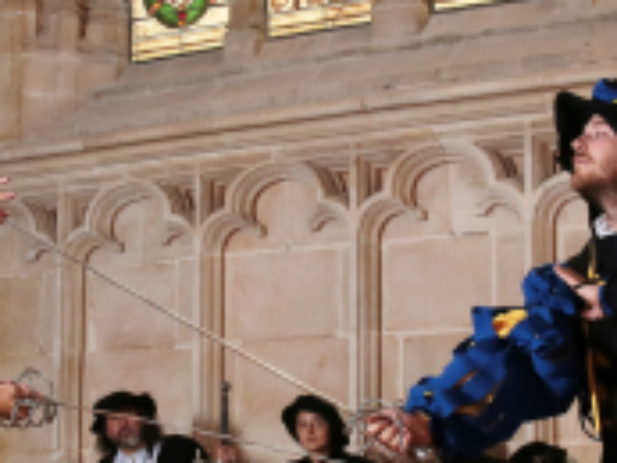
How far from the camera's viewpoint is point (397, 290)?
272 inches

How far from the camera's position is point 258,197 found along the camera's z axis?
7308 millimetres

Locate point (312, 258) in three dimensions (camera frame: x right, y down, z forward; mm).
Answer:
(15, 133, 7127)

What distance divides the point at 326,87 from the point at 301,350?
51.5 inches

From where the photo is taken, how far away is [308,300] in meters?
7.10

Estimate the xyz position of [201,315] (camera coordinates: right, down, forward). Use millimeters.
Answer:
(-529, 415, 7243)

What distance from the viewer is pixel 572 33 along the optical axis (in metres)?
6.92

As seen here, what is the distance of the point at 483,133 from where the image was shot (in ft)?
22.2

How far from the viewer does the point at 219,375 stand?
7081 millimetres

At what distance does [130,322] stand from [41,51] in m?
1.69

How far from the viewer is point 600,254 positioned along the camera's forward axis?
124 inches

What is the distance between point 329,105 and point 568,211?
4.11ft

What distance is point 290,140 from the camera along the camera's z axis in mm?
7166

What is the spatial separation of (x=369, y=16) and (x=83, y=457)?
8.79 ft

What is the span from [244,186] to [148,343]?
0.93 m

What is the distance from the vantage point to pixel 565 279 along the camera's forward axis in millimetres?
3108

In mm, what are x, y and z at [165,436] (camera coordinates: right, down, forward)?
(-639, 917, 6521)

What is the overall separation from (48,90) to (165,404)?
6.45 feet
